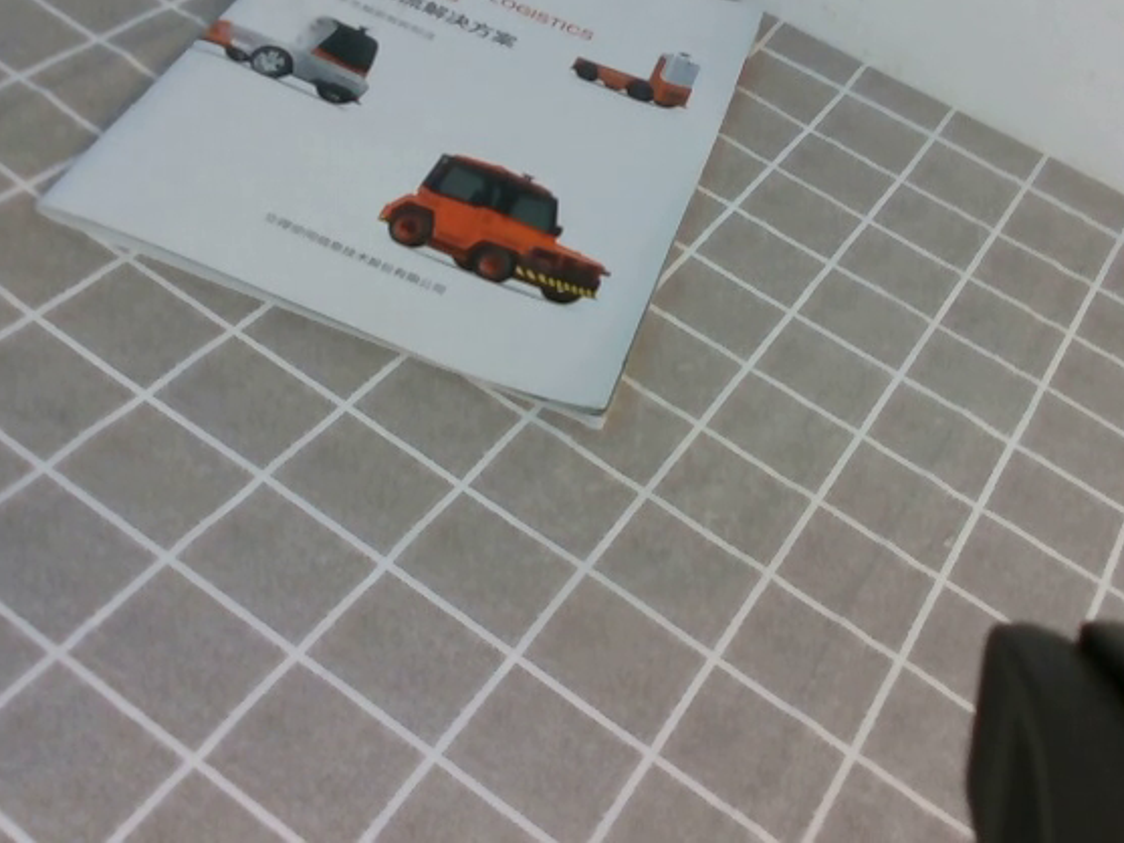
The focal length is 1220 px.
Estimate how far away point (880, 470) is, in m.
0.438
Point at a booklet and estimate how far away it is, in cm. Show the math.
Position in the image: (434, 142)
Endpoints: (203, 37), (680, 219)
Size in pixels = √((680 − 203)² + (219 − 37)²) = 511 px
Physical size ≈ 21.0 cm
Depth = focal length × physical size / size in pixels = 1220 × 21.0 / 511 = 50.1 cm
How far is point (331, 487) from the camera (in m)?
0.382
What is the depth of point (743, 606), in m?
0.387
